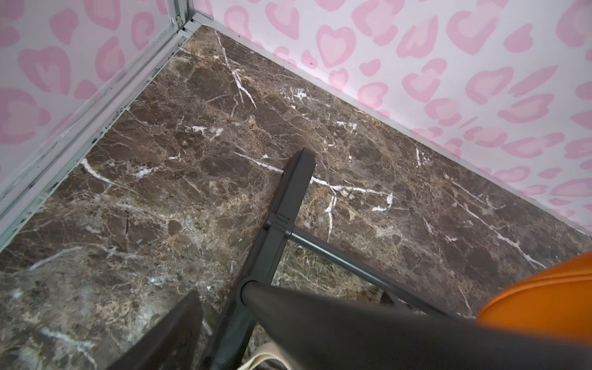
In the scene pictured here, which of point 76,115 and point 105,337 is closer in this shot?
point 105,337

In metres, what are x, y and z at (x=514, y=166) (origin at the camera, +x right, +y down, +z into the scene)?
(0.501, -0.037, 0.461)

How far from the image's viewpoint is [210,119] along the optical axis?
316 mm

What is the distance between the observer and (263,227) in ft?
0.86

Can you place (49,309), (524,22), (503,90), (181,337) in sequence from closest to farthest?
1. (181,337)
2. (49,309)
3. (524,22)
4. (503,90)

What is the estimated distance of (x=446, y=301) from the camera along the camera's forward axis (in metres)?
0.32

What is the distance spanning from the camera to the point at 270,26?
390 millimetres

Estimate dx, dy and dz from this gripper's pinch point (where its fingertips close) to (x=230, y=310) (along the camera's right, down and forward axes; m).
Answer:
(-0.062, 0.072, 0.120)

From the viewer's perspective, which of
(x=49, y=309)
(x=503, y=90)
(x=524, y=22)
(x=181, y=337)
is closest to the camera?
(x=181, y=337)

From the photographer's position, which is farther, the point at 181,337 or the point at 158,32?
the point at 158,32

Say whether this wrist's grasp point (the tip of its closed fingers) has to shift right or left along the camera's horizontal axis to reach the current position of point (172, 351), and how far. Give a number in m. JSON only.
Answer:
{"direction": "left", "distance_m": 0.040}

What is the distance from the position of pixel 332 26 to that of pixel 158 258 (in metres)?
0.42

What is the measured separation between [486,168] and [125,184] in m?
0.70

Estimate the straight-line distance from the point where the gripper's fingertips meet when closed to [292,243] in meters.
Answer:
0.19

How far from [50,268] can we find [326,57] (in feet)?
1.58

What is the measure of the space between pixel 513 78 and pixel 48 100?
674mm

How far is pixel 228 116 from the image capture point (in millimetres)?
326

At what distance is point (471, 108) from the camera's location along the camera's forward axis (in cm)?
39.3

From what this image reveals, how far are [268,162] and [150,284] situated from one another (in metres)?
0.20

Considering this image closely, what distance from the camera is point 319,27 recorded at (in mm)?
365

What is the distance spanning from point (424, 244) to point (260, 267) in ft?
0.92

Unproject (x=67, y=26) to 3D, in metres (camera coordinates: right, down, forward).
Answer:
(-0.274, -0.183, 0.255)

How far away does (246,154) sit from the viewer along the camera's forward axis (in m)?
0.31

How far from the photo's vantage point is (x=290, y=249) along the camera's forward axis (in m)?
0.28

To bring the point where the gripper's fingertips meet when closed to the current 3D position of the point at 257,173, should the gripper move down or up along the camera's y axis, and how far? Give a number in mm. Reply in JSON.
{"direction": "up", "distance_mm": 66}

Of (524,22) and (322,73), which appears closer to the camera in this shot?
(524,22)

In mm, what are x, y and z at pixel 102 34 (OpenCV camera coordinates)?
(-266, -199, 294)
